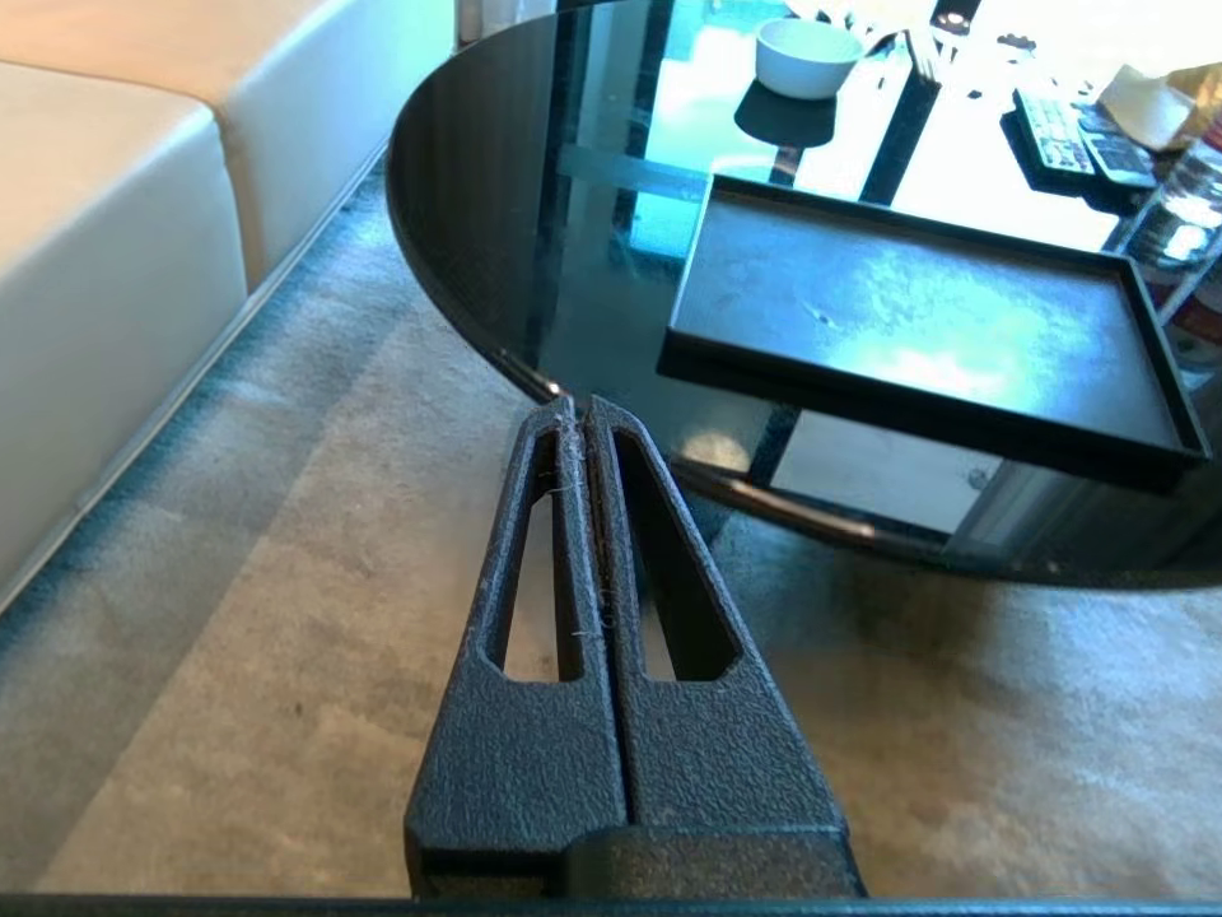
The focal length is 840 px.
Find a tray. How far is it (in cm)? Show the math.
Pixel: (915, 320)
Edges: (685, 266), (1180, 387)
Span in the image = sqrt((1180 - 685)^2 + (387 - 266)^2) = 510 px
True span ≈ 35.5 cm
Depth = focal length * true span / span in the image = 840 * 35.5 / 510 = 58.5 cm
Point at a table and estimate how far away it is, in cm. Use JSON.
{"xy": [508, 229], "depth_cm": 68.6}
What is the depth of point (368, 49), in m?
1.238
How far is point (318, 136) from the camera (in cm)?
115.1
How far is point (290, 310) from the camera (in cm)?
130.0
